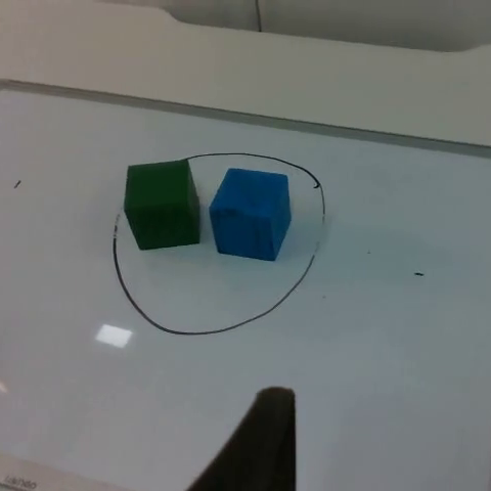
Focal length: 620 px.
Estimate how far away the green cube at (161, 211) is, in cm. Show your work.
Actual span ≈ 6.8 cm
Edges: (157, 162), (165, 247)
Apparent span = √((165 - 157)² + (247 - 162)²) = 85 px
Distance from the camera = focal length · actual span / apparent span = 620 · 6.8 / 85 = 49.6 cm
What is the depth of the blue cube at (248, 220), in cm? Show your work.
Actual span ≈ 6.8 cm
Edges: (244, 255), (256, 170)
Apparent span = √((256 - 244)² + (255 - 170)²) = 86 px
Distance from the camera = focal length · actual span / apparent span = 620 · 6.8 / 86 = 49.0 cm
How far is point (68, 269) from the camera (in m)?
0.503
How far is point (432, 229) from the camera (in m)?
0.519
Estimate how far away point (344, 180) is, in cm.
56.4
